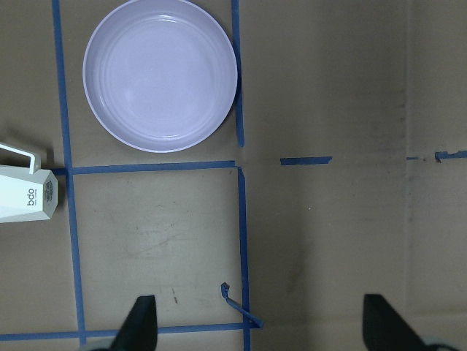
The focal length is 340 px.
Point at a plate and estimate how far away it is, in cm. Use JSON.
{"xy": [159, 65], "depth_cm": 45.6}
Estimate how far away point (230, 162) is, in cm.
47.7
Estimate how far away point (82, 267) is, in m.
0.485
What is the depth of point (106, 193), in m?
0.476
